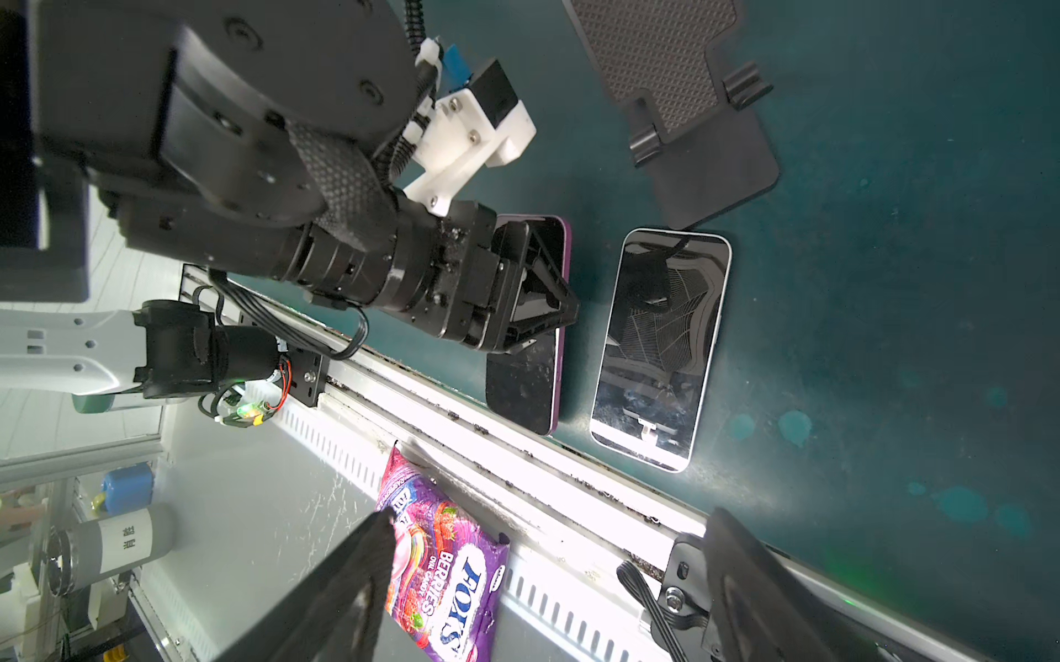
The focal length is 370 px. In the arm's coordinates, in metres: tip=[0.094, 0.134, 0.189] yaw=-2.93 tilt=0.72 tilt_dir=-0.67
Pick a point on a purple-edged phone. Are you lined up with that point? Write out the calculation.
Purple-edged phone: at (524, 373)
Spot straight below the gripper: (674, 416)
Error right in the picture ~ -0.108 m
Error up in the picture ~ 0.024 m
Picture right, in the arm's axes = (cos(yaw), sin(yaw)) = (cos(-2.93), sin(-2.93)) = (-0.978, -0.210)
Picture up, in the arm's axes = (-sin(yaw), cos(yaw)) = (0.210, -0.978)
Move = error right * picture right + error up * picture up = -0.108 * (-0.978, -0.210) + 0.024 * (0.210, -0.978) = (0.111, -0.001) m
New position = tip + move = (0.094, 0.134) + (0.111, -0.001) = (0.205, 0.133) m
Distance to move = sqrt(0.111**2 + (-0.001)**2) = 0.111 m
Lined up (within 0.02 m)? 0.111 >= 0.02, so no
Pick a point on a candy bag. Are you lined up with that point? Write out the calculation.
Candy bag: at (447, 573)
Spot straight below the gripper: (674, 416)
Error right in the picture ~ -0.182 m
Error up in the picture ~ -0.134 m
Picture right, in the arm's axes = (cos(yaw), sin(yaw)) = (cos(-2.93), sin(-2.93)) = (-0.978, -0.210)
Picture up, in the arm's axes = (-sin(yaw), cos(yaw)) = (0.210, -0.978)
Move = error right * picture right + error up * picture up = -0.182 * (-0.978, -0.210) + (-0.134) * (0.210, -0.978) = (0.150, 0.169) m
New position = tip + move = (0.094, 0.134) + (0.150, 0.169) = (0.244, 0.303) m
Distance to move = sqrt(0.150**2 + 0.169**2) = 0.226 m
Lined up (within 0.02 m)? 0.226 >= 0.02, so no
